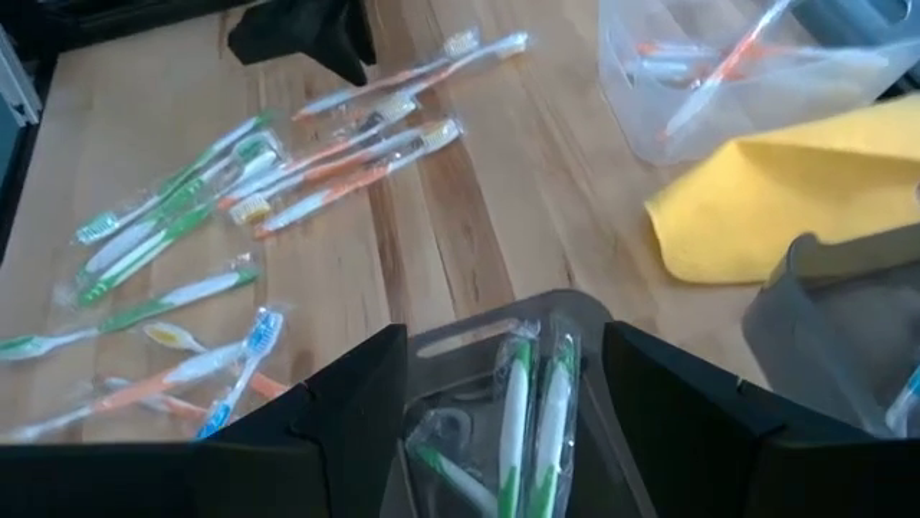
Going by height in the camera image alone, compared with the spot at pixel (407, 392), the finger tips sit higher.
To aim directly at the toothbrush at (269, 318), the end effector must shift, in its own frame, down.
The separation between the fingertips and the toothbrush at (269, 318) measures 25 cm.
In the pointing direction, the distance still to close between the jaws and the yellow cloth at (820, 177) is 22 cm.
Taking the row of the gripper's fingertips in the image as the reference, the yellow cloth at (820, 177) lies above it.
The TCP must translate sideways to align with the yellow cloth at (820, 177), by 23 cm to the right.
